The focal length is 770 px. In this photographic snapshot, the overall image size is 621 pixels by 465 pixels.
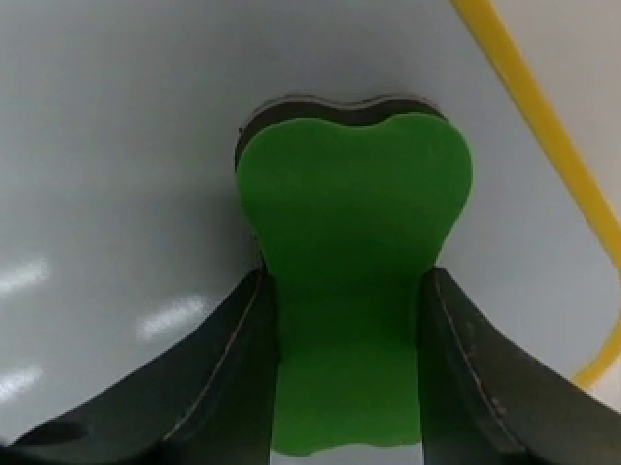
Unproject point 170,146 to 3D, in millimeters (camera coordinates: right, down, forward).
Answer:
(-35, -22, 197)

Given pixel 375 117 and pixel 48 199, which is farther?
pixel 48 199

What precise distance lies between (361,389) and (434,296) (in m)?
0.040

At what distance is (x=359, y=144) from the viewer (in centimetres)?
13.7

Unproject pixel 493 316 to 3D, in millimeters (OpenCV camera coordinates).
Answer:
(51, 23, 214)

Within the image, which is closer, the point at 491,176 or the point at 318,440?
the point at 318,440

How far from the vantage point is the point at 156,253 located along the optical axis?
7.99 inches

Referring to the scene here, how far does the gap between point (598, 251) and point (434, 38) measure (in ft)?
0.245

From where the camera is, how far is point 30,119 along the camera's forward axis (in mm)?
191

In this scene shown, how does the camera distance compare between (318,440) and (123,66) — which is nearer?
(318,440)

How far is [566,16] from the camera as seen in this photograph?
0.212 metres

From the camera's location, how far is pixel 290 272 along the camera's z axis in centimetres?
14.3

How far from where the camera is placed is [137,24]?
18.8 cm

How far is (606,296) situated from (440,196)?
0.094 metres

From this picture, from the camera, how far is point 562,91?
8.35 inches

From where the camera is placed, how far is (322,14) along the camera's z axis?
196 millimetres

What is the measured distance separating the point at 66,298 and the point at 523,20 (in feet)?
0.478

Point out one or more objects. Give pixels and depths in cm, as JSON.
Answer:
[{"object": "green eraser", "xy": [353, 199], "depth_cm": 14.0}]
